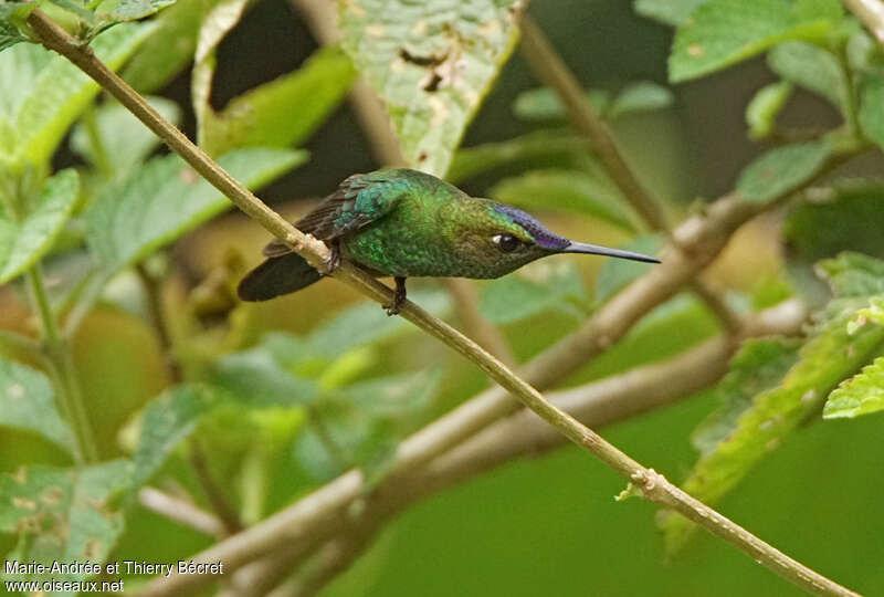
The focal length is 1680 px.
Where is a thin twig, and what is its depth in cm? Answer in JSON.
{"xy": [607, 146], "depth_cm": 46.9}
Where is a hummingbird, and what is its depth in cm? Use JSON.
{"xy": [413, 234], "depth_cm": 35.6}
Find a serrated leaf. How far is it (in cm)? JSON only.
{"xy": [169, 202], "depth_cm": 43.4}
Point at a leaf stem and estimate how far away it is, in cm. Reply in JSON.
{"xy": [62, 370], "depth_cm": 43.8}
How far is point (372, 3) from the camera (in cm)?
37.9
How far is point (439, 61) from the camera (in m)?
0.369
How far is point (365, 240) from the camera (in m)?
0.362
